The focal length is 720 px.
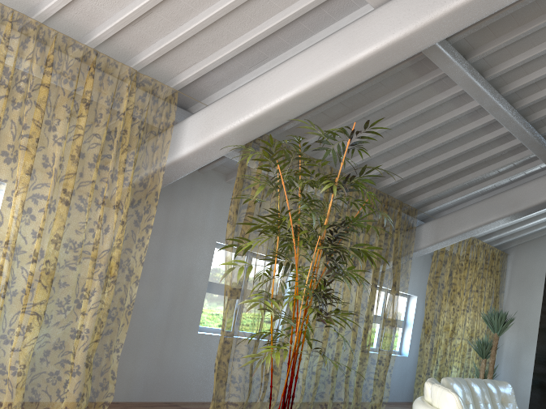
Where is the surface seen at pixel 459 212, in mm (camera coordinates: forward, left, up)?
(8813, -2299, -99)

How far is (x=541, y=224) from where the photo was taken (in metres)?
10.9

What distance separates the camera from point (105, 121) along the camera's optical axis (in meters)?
10.2

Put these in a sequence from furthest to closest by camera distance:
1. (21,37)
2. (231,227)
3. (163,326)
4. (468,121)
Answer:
1. (231,227)
2. (21,37)
3. (468,121)
4. (163,326)

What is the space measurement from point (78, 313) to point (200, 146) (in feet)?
15.5

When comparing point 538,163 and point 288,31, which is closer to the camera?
point 288,31

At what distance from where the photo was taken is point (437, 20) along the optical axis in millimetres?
4572

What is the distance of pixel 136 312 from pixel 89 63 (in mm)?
4987

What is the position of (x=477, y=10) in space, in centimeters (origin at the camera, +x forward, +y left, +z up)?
(454, -131, 125)

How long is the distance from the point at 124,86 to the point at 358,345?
5641 millimetres

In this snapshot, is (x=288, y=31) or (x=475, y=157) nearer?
(x=288, y=31)

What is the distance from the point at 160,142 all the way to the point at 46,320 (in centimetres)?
277

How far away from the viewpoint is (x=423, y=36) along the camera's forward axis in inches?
185

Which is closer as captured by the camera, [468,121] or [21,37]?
[468,121]

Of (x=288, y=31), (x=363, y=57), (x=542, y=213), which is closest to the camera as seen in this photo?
(x=363, y=57)

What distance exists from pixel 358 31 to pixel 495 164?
416cm

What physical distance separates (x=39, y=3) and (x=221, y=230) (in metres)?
3.34

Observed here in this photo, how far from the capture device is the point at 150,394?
22.3 feet

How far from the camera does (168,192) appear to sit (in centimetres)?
677

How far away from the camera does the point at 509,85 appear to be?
6710mm

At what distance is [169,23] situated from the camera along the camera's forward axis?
16.5ft

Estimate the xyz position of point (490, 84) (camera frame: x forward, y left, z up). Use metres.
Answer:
(6.49, -1.98, 1.10)

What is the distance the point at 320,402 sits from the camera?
1102cm
